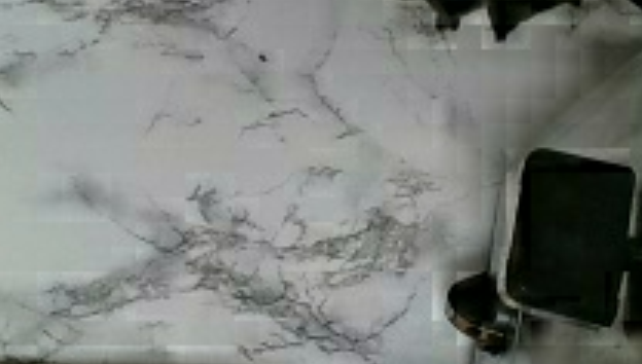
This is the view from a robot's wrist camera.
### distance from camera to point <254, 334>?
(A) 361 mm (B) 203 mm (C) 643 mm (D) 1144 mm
(A) 361 mm

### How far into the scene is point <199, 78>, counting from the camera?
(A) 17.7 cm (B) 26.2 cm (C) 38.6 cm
(C) 38.6 cm

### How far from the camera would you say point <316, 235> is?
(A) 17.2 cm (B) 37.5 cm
(B) 37.5 cm

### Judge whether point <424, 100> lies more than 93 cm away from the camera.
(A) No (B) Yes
(A) No

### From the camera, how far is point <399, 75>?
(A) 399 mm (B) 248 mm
(A) 399 mm

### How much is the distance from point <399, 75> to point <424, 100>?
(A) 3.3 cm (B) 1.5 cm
(B) 1.5 cm

